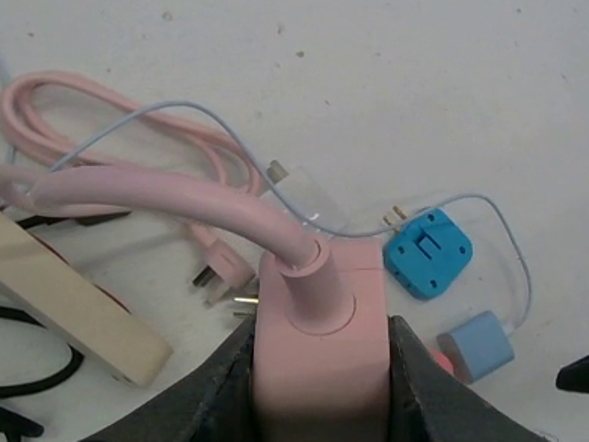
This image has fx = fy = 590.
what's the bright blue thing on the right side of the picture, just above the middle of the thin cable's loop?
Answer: it's a blue plug adapter with metal prongs.
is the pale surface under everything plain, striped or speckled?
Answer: speckled
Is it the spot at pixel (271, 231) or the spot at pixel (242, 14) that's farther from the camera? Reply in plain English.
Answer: Looks like the spot at pixel (242, 14).
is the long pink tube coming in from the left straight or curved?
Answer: curved
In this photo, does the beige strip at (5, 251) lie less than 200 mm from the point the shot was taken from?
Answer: No.
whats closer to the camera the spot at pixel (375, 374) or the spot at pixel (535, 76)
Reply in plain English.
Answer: The closer one is the spot at pixel (375, 374).
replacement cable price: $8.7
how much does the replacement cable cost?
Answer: it's $8.7
